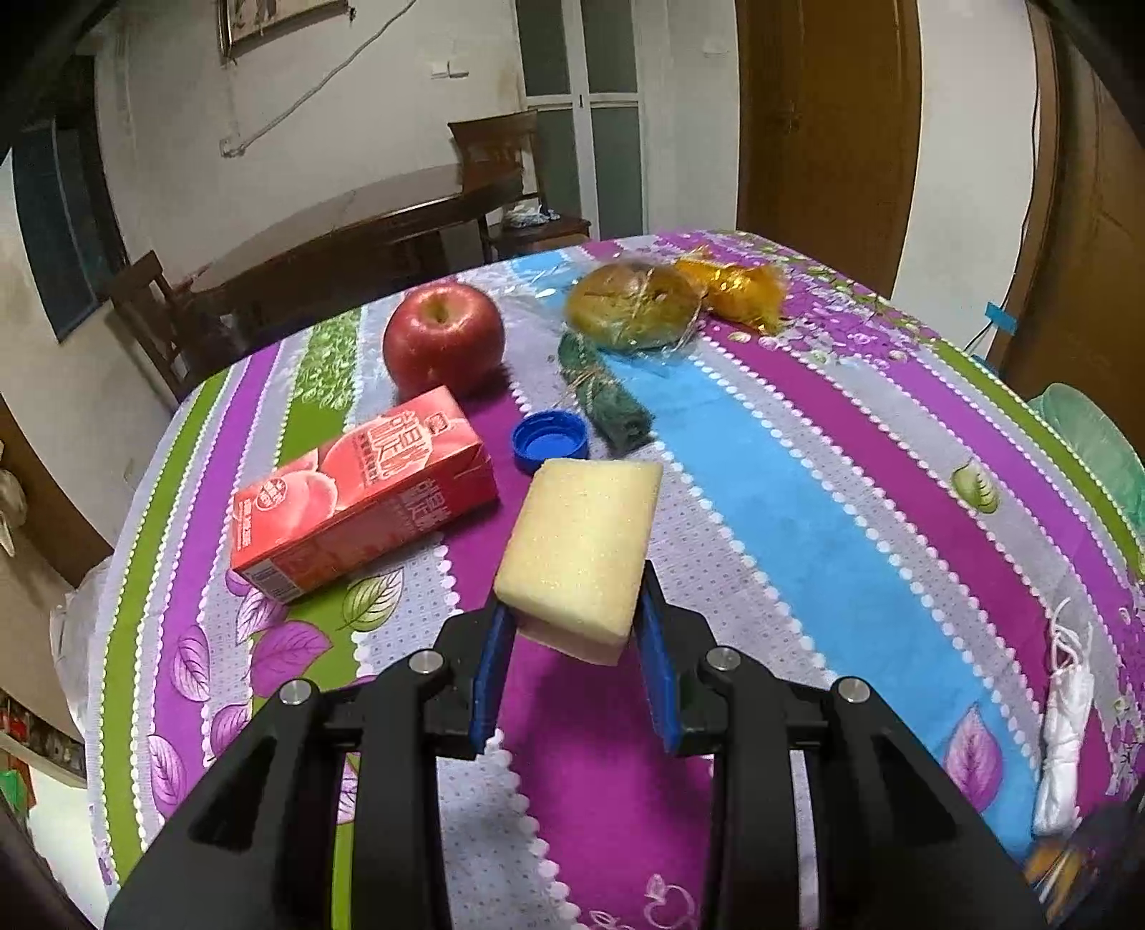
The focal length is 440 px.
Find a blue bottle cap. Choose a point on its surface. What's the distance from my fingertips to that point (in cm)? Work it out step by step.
Where the fingertips would meet: pixel (575, 587), depth ~ 13.1 cm
Blue bottle cap: pixel (549, 442), depth ~ 23.5 cm
Forward = object depth - fingertip depth = 23.5 - 13.1 = 10.4 cm
Right of the fingertips ~ -1.4 cm
Down from the fingertips ~ -5.1 cm
Distance = sqrt(forward**2 + right**2 + down**2) = sqrt(10.4**2 + (-1.4)**2 + (-5.1)**2) = 11.7 cm
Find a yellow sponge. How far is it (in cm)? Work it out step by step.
Pixel: (584, 544)
Edges: (509, 539), (643, 567)
Size in the image = sqrt((643 - 509)**2 + (567 - 539)**2) = 137 px
True size ~ 3.2 cm
Depth = focal length * true size / size in the image = 440 * 3.2 / 137 = 10.3 cm
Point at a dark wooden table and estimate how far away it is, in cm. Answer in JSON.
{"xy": [358, 237], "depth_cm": 79.7}
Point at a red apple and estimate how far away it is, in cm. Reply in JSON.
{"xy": [444, 337], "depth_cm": 23.6}
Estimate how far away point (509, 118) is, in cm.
148.9
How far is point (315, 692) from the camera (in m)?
0.062
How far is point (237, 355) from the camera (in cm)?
131.8
